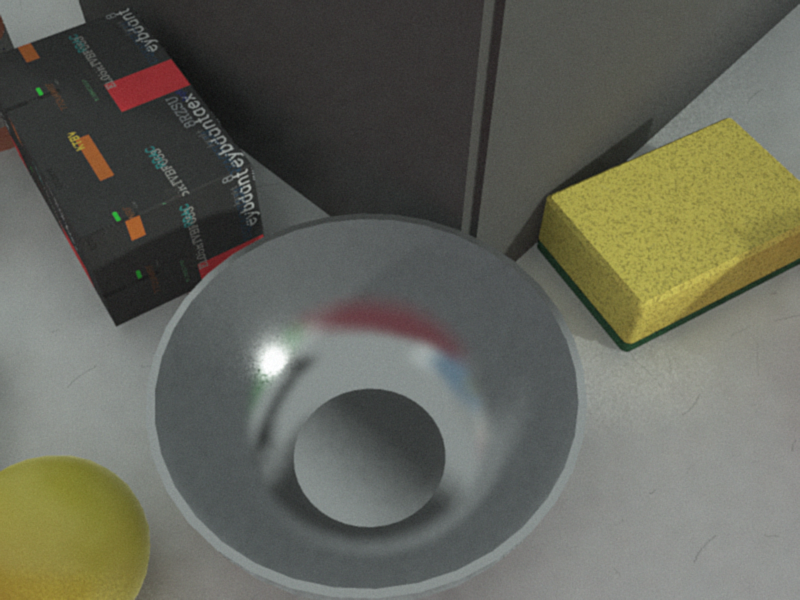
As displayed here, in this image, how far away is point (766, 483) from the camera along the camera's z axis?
38.2 cm

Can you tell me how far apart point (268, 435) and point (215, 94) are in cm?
18.5

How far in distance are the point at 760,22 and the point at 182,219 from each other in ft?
1.124

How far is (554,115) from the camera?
1.243 feet

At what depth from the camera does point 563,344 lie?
0.348m

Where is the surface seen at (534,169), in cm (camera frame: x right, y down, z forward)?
(5.7, -5.5, 39.7)

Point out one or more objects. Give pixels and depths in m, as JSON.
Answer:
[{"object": "bowl", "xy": [366, 407], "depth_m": 0.396}]

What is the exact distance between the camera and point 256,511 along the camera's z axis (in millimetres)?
357

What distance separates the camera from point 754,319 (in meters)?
0.429

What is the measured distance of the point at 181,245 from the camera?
40.8 cm

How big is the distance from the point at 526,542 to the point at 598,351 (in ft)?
0.318

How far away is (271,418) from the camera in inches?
15.29

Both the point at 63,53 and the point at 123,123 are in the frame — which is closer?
the point at 123,123

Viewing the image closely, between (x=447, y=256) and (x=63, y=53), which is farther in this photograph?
(x=63, y=53)

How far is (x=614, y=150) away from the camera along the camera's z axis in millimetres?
461

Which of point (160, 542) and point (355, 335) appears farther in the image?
point (355, 335)

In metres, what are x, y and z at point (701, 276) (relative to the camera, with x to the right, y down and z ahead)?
(0.128, -0.010, 0.398)

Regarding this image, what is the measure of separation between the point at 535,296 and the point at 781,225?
0.436ft
